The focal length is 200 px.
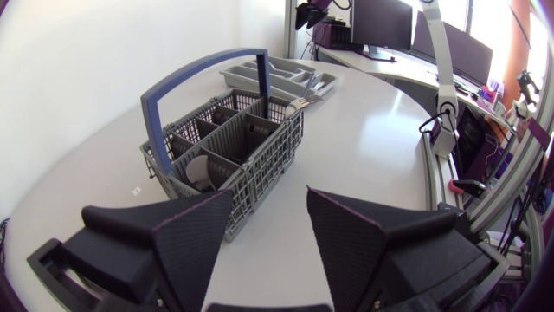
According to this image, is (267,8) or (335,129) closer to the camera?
(335,129)

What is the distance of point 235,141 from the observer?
1.009 feet

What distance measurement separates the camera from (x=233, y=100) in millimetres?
376

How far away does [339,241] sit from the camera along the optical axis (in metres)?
0.063

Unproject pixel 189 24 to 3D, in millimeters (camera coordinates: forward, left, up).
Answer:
(667, 332, 486)

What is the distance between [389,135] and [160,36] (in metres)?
0.833

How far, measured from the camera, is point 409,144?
42.8 cm

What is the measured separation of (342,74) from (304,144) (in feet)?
1.891

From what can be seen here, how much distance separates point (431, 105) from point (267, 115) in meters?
2.379

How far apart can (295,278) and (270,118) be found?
274mm

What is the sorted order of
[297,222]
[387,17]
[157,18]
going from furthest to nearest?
[387,17] > [157,18] > [297,222]

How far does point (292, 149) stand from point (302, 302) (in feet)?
0.786

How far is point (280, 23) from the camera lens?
1.247 metres

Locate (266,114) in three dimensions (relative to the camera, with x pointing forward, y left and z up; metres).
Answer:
(0.363, 0.005, 0.049)

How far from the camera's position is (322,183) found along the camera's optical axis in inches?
13.39

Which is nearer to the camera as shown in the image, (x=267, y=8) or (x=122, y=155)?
(x=122, y=155)

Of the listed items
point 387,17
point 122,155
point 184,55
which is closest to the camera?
point 122,155

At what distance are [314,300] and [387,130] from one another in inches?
18.16

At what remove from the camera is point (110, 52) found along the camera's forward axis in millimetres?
434

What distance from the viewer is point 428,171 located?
0.328 metres

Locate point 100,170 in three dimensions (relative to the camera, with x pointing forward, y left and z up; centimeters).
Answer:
(34.5, 40.8, -7.0)

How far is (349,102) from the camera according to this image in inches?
23.54

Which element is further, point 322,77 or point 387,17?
point 387,17
